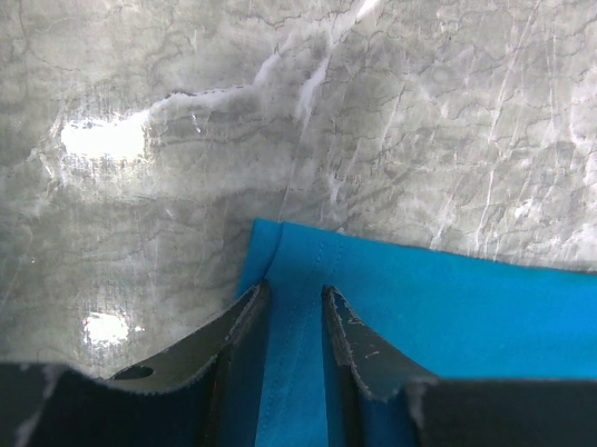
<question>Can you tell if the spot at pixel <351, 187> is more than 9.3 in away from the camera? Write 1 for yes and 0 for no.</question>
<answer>0</answer>
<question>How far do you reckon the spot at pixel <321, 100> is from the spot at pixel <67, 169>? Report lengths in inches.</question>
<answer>3.2 in</answer>
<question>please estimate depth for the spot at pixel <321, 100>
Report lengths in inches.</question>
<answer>5.8 in</answer>
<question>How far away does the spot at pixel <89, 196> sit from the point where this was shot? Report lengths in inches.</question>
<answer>5.4 in</answer>
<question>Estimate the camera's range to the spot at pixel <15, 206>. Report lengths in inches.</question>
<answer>5.2 in</answer>
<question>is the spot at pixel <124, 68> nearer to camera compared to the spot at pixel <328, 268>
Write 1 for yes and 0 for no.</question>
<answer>1</answer>
